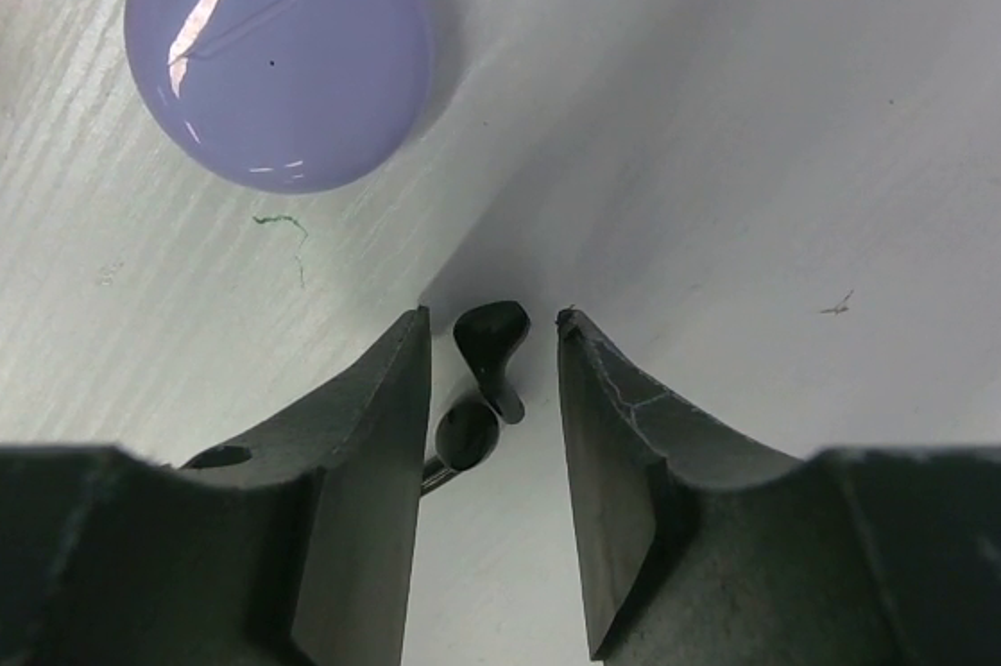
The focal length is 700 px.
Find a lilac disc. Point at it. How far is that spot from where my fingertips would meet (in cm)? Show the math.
Where the fingertips would meet: pixel (494, 323), depth ≈ 14.9 cm
Lilac disc: pixel (280, 36), depth ≈ 10.8 cm
Ahead = object depth − fingertip depth = 10.8 − 14.9 = -4.1 cm
Right of the fingertips ≈ -3.3 cm
Down from the fingertips ≈ -4.9 cm
Total distance = √(ahead² + right² + down²) = √((-4.1)² + (-3.3)² + (-4.9)²) = 7.2 cm
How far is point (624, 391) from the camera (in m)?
0.097
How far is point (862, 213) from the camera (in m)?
0.150
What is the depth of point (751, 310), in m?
0.158
